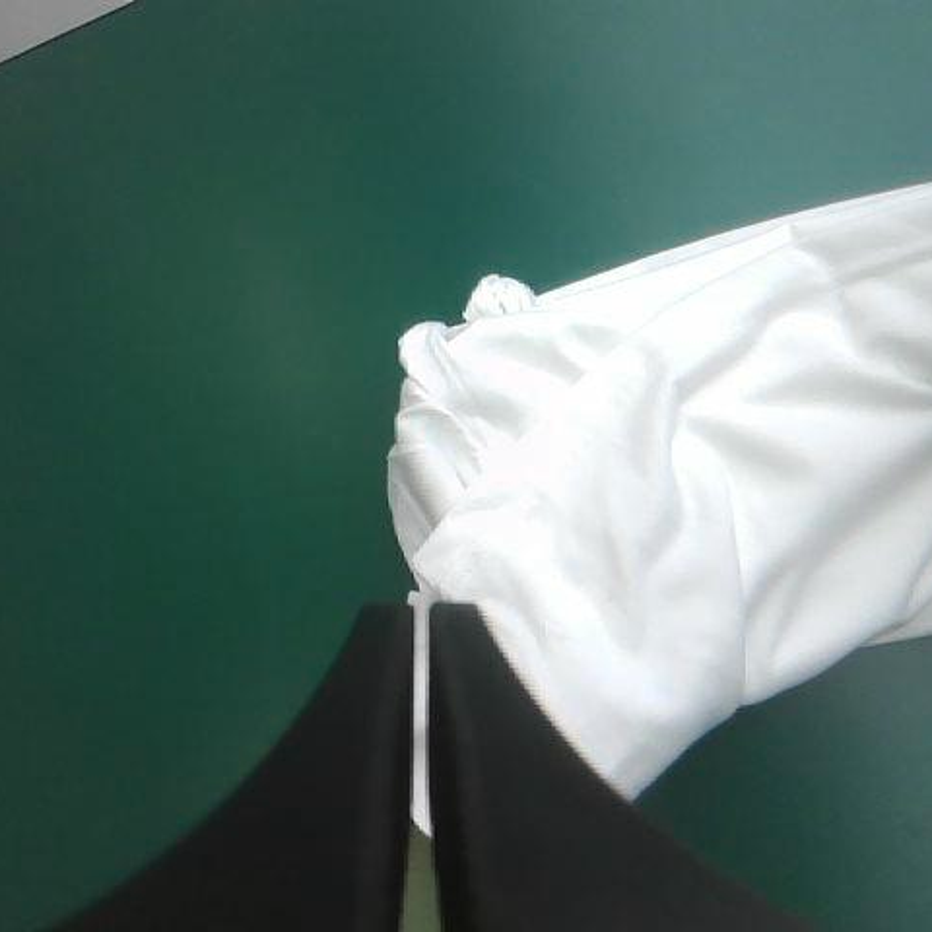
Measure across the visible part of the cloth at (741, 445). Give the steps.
Real span ≈ 17.5 cm
Edge pixels: (695, 243), (796, 682)
Span in the image = √((796 − 695)² + (682 − 243)²) = 450 px
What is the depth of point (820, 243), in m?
0.357
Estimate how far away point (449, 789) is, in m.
0.087
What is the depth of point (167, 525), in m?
0.456
